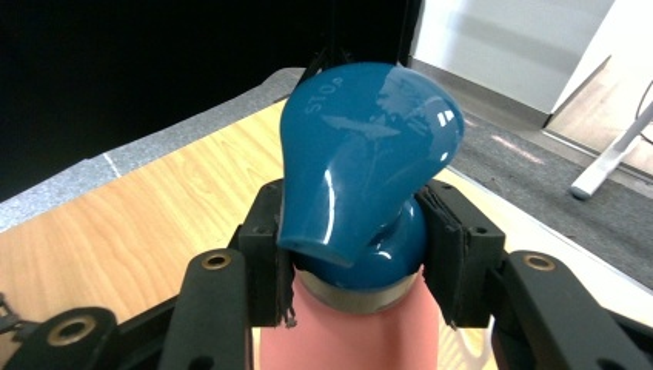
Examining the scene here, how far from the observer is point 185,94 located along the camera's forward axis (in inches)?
51.29

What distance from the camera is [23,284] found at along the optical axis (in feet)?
1.152

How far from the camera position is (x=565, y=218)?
3.627 ft

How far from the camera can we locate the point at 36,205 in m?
1.211

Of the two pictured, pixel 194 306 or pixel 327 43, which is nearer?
pixel 194 306

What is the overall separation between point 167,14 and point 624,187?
1.686 meters

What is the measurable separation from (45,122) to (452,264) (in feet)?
4.387

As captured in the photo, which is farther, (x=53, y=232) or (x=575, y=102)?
(x=575, y=102)

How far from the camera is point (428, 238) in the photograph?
0.089 meters

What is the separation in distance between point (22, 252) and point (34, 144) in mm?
919

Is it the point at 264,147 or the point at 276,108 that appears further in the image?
the point at 276,108

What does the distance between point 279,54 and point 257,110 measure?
0.871 ft

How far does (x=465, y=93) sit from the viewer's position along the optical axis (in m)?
1.621

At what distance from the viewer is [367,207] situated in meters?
0.062

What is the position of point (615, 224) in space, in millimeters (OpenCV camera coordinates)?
(947, 126, 1082)

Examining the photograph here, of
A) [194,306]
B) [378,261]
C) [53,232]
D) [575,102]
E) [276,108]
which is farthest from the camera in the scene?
[575,102]

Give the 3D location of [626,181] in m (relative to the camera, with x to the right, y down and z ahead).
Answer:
(1.093, -0.017, 1.204)

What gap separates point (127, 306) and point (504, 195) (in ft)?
3.916

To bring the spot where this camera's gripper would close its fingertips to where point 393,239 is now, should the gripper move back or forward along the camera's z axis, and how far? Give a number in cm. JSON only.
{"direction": "back", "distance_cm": 3.1}

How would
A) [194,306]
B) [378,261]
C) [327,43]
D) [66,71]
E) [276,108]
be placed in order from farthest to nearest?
[327,43] → [66,71] → [276,108] → [378,261] → [194,306]

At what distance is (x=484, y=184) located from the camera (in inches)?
47.95

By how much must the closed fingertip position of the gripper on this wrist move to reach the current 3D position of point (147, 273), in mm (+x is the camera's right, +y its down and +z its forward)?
(-200, 86, 244)

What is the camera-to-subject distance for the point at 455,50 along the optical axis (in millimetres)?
1593

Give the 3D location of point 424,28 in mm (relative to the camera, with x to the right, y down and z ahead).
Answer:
(499, -791, 1674)

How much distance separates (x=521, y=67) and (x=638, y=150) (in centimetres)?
55.5

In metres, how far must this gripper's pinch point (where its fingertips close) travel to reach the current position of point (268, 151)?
0.388

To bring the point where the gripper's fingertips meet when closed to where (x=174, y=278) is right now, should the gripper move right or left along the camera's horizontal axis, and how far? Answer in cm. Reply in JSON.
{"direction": "left", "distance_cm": 16.8}
